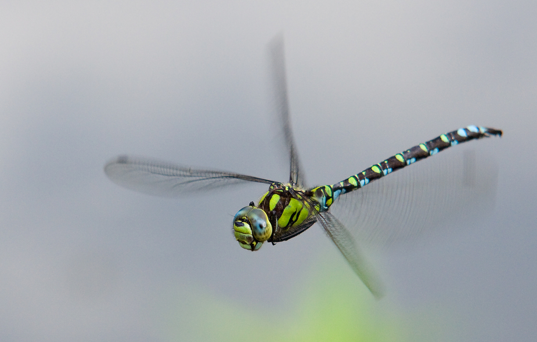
How far back from the lens is the dragonfly? Roughly is fine.
114 mm
